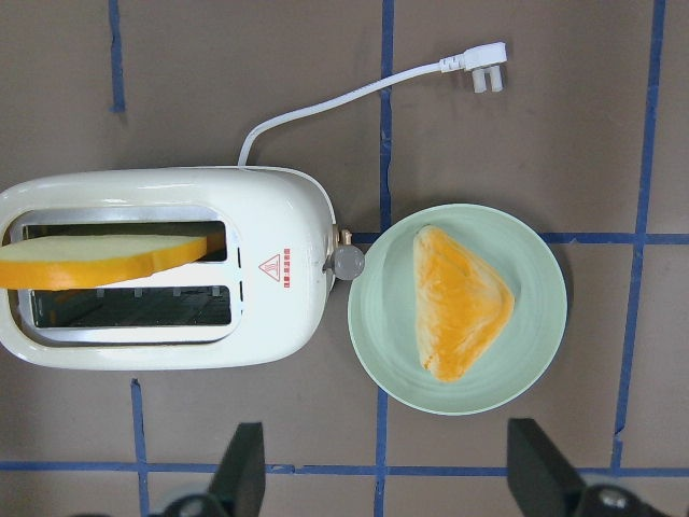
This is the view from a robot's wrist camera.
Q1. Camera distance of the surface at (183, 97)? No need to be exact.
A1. 0.45 m

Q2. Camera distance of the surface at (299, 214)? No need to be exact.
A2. 0.31 m

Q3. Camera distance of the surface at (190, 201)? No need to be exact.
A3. 0.31 m

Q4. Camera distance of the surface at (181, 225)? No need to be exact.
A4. 0.33 m

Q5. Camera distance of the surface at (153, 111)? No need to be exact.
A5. 0.45 m

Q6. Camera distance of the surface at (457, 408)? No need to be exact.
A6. 0.47 m

